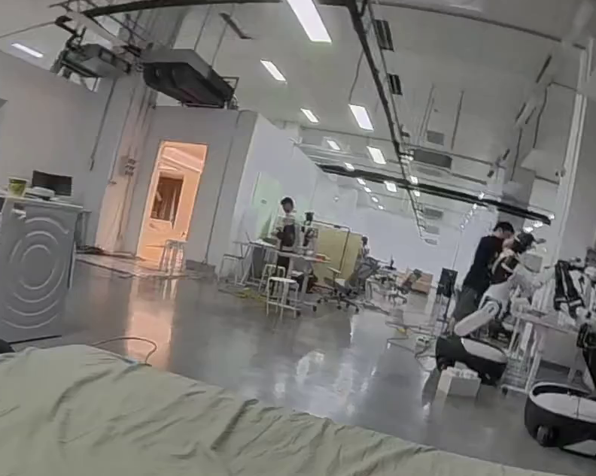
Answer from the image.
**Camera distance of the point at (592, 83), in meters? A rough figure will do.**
3.89

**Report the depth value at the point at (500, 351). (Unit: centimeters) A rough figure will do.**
366

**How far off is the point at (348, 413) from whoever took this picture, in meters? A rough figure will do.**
2.45

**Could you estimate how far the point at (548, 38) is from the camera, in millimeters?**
5417

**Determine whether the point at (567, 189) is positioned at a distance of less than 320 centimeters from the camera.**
no

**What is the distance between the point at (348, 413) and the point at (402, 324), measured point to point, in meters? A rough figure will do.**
3.80

